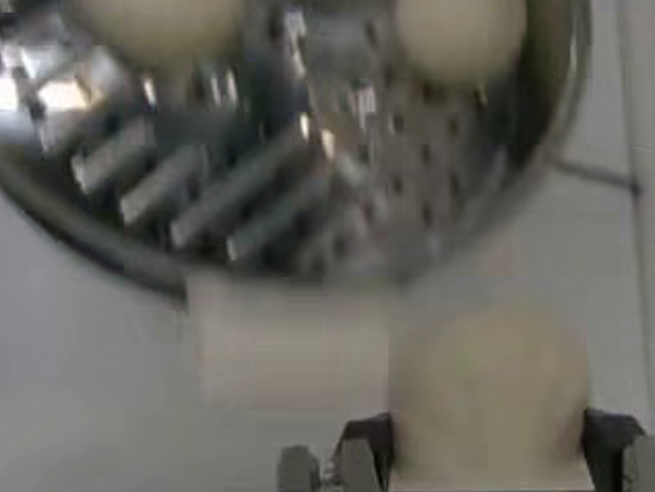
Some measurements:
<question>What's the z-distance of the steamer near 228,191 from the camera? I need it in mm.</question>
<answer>352 millimetres.</answer>
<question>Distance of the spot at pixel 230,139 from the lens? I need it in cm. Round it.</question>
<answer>The depth is 36 centimetres.</answer>
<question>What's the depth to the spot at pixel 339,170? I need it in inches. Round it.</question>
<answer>It's 15 inches away.</answer>
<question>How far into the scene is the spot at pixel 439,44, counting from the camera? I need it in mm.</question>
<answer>About 368 millimetres from the camera.</answer>
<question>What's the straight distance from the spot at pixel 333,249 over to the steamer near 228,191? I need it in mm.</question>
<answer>Roughly 59 millimetres.</answer>
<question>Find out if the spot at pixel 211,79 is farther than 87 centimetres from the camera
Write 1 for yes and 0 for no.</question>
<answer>0</answer>
